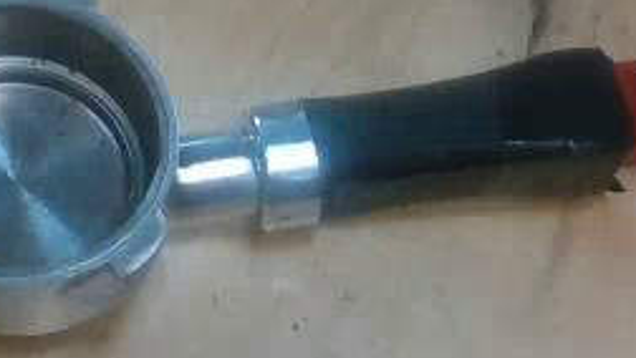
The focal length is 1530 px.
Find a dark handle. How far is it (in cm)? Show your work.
Pixel: (541, 124)
Edges: (323, 170), (628, 112)
Size in the image = sqrt((628 - 323)^2 + (170 - 112)^2) = 310 px
Physical size: about 6.8 cm
Depth = focal length * physical size / size in the image = 1530 * 6.8 / 310 = 33.6 cm
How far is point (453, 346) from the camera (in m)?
0.329
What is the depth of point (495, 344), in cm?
33.2
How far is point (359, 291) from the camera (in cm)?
32.9
